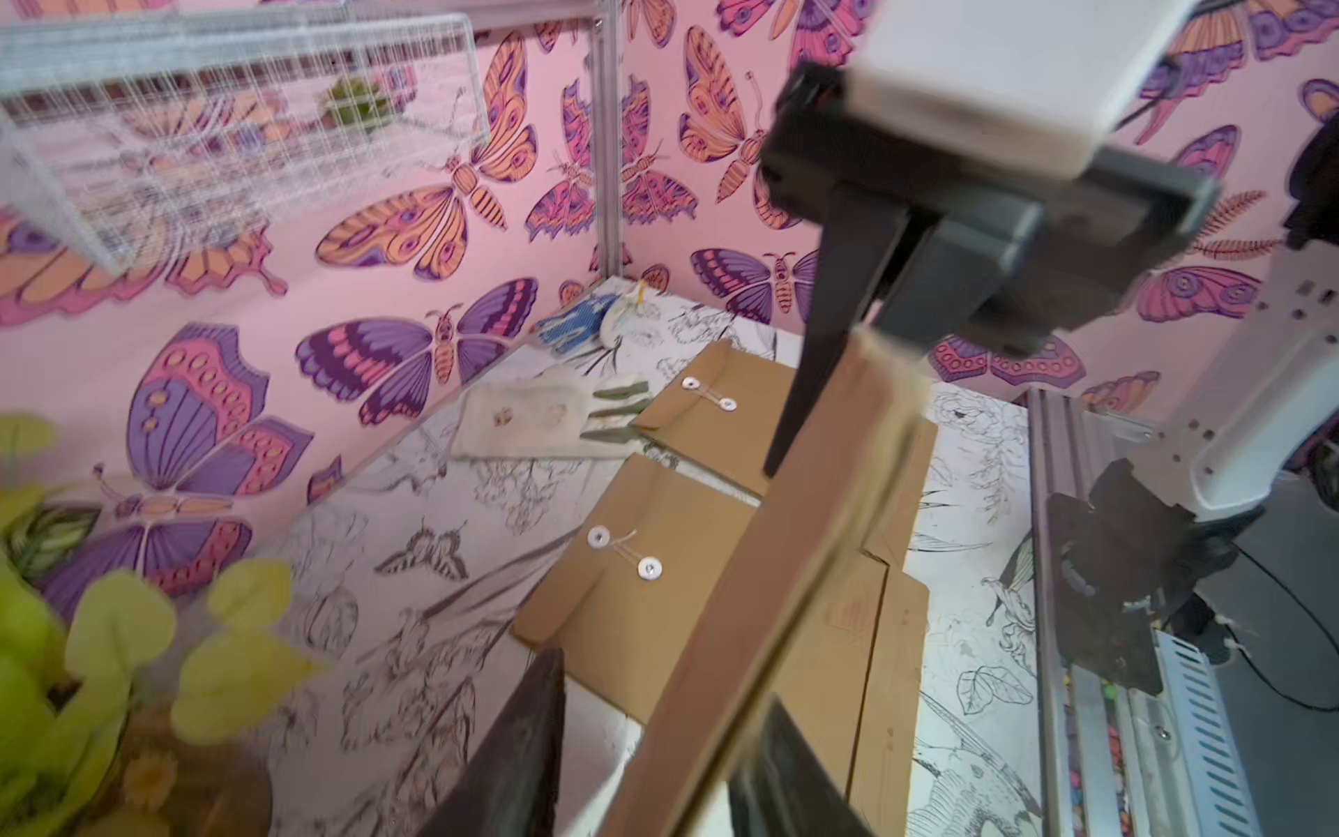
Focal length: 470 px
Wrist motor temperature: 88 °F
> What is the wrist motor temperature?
The wrist motor temperature is 88 °F.
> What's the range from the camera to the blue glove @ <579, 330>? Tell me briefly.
77.5 centimetres from the camera.
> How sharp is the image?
Somewhat blurry, especially up close.
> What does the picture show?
A robot workspace with butterfly-patterned pink walls, where grippers hold a brown cardboard-like item above a table with string-tie envelopes and gloves.
